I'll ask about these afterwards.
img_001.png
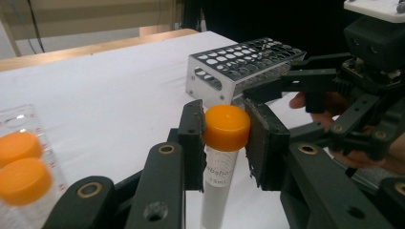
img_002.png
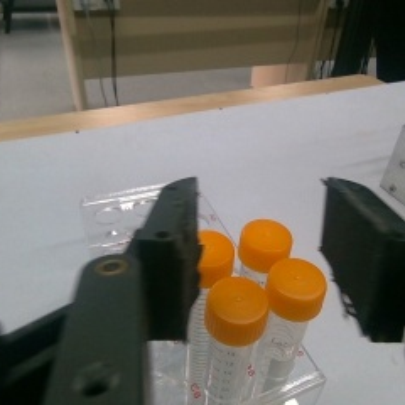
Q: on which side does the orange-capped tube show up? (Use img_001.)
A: left
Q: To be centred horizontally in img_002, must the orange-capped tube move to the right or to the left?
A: left
